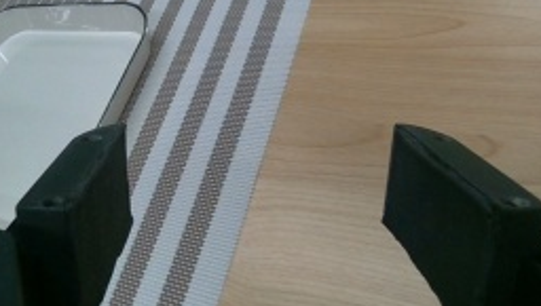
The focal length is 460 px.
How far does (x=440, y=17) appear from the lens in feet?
0.729

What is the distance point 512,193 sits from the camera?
76 mm

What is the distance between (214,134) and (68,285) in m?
0.156

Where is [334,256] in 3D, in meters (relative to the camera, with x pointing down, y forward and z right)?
(0.039, 0.181, 0.024)

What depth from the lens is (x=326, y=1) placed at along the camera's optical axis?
0.810 ft

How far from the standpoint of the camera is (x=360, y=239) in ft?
0.595

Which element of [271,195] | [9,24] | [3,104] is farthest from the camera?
[9,24]

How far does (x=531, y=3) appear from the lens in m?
0.213

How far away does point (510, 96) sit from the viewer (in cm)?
19.4

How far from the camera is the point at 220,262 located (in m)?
0.190

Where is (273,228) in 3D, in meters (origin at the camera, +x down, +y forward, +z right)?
(0.031, 0.192, 0.001)

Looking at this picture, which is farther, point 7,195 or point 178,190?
point 7,195

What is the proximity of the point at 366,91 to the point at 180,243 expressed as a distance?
107mm

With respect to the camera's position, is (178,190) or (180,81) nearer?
(178,190)

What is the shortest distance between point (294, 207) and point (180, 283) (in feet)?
0.186

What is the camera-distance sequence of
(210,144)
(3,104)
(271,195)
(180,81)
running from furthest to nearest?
(3,104) > (180,81) > (210,144) > (271,195)

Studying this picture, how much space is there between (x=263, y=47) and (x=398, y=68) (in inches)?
2.75

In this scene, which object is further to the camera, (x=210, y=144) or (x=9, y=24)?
(x=9, y=24)

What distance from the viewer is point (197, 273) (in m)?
0.190

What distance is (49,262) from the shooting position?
6.8 cm

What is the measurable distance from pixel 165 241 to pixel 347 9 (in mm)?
148

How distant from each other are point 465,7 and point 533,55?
39mm

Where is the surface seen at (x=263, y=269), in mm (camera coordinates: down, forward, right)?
(46, 185, -3)
